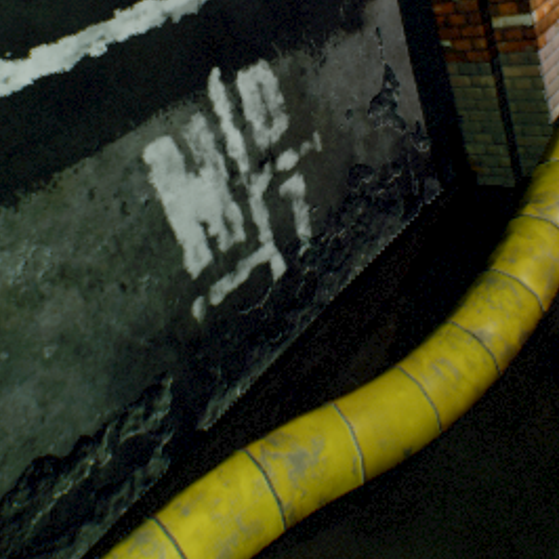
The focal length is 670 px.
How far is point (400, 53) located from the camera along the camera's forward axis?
4.39 metres

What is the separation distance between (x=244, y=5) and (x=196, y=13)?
334mm

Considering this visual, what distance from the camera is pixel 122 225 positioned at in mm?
3128

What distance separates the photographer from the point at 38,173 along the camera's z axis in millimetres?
2767

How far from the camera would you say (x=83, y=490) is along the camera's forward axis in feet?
10.9

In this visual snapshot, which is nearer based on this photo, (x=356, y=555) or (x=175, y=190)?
(x=175, y=190)

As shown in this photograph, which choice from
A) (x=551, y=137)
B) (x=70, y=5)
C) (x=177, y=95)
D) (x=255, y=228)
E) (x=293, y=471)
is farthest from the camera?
(x=551, y=137)

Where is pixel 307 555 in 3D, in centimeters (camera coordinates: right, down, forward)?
(14, 123, 357)

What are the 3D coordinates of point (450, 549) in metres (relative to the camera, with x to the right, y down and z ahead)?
(0.80, 1.18, 3.50)

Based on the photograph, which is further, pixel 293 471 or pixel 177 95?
pixel 293 471

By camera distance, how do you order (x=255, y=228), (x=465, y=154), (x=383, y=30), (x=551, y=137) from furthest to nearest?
(x=465, y=154)
(x=551, y=137)
(x=383, y=30)
(x=255, y=228)

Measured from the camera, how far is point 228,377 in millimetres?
3820

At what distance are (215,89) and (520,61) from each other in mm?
2393

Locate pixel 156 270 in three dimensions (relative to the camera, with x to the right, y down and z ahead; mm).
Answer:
(-592, -81, 3325)

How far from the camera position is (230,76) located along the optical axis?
11.1ft

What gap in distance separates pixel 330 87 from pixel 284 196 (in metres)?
0.75

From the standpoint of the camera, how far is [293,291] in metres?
4.06

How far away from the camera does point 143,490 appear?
357 centimetres

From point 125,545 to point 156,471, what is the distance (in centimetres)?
46

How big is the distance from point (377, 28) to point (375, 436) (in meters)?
2.44

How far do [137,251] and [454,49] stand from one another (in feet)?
9.15

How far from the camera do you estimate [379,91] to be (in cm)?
430

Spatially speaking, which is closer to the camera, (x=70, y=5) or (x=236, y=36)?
(x=70, y=5)
